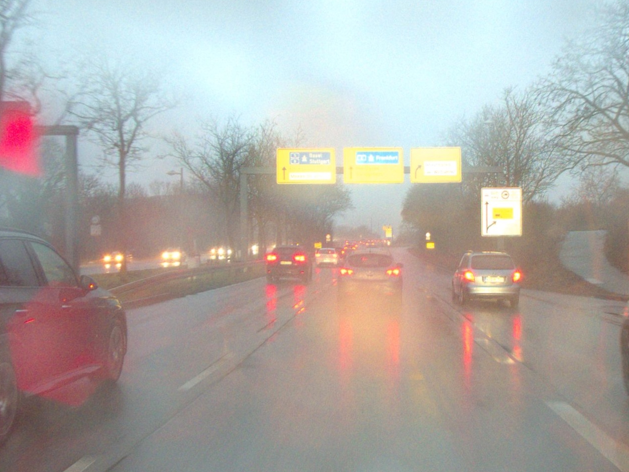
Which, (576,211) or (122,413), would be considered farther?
(576,211)

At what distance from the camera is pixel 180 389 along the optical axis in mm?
8901

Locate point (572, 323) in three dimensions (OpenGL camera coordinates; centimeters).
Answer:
(1497, -485, -4569)

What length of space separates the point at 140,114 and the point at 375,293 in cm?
1832

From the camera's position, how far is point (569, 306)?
45.8m

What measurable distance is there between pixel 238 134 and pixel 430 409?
18.9 m

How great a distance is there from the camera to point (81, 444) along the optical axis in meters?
6.51

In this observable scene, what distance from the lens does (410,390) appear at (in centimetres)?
4685

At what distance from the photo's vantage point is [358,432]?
46276mm

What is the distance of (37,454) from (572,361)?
42.9 metres

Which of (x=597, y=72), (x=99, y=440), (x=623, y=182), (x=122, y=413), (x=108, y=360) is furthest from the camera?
(x=623, y=182)

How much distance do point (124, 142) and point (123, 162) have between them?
2.62ft

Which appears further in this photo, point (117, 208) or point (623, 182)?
point (623, 182)

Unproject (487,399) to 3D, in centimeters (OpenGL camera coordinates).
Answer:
(1011, -914, -4630)

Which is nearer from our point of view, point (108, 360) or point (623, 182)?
point (108, 360)

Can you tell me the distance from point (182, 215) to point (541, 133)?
2133 cm

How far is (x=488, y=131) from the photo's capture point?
4669cm

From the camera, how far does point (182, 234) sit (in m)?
47.2

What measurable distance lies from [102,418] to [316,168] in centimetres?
4016

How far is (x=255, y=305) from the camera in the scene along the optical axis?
47.5 meters

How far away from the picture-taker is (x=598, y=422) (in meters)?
7.26

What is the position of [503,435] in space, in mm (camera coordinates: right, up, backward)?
(10945, -11040, -45818)

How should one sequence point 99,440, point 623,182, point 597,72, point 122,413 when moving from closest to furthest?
point 99,440 < point 122,413 < point 597,72 < point 623,182
